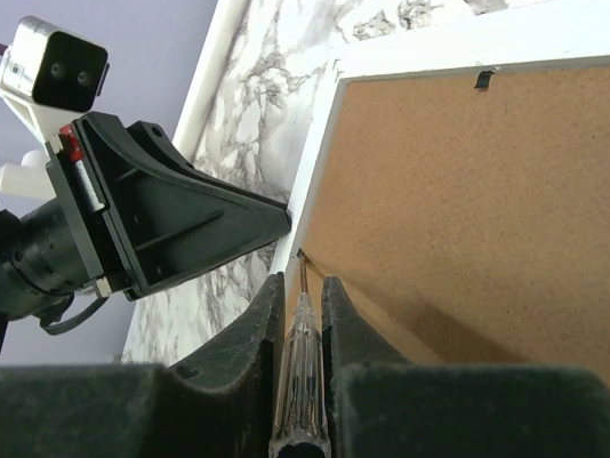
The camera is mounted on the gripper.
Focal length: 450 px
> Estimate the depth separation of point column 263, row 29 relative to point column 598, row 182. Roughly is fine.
0.31 metres
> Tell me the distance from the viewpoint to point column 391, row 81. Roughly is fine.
0.18 metres
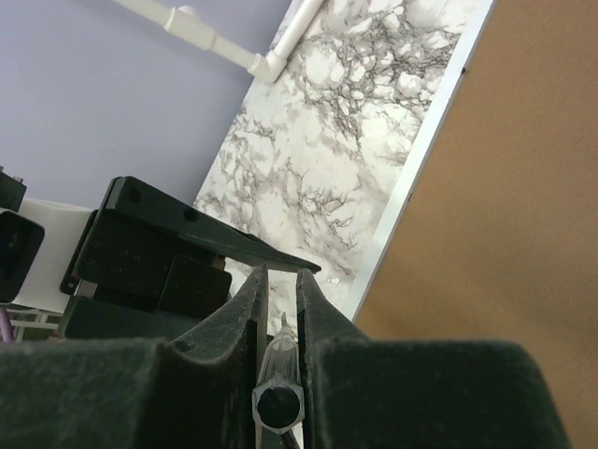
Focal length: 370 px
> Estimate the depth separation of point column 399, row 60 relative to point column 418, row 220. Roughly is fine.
0.09 metres
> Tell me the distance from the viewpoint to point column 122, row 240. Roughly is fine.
0.20 metres
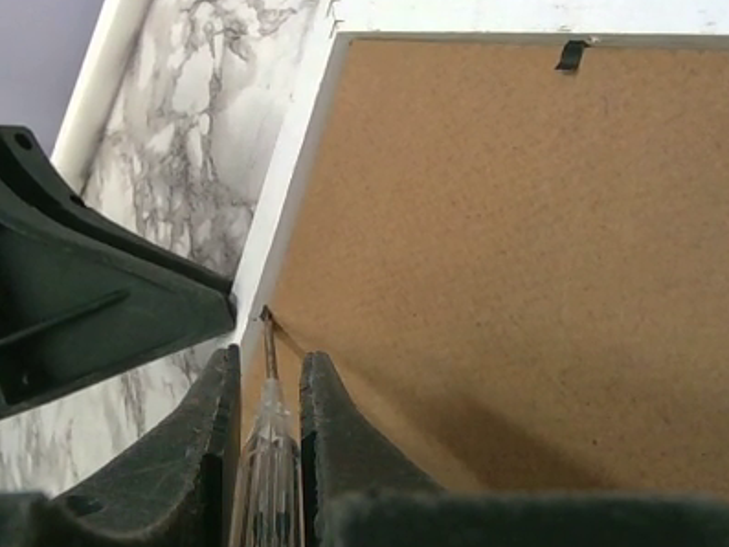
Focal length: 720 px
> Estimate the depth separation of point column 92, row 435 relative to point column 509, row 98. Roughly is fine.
0.26 metres
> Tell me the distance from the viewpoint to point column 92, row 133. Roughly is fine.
0.51 metres
